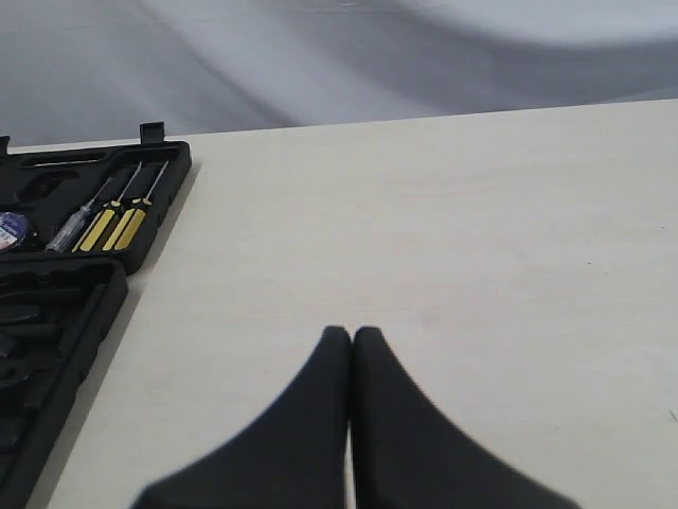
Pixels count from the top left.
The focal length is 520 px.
Checking: how far is the surface at (531,299) from my camera right now?
=> Looks like 37.3 centimetres.
Which is nearer to the camera, would you say: the surface at (100,403) or the surface at (604,65)?
=> The surface at (100,403).
Are the camera and the surface at (238,454) separated by more than 11 centimetres? (Y/N)
=> N
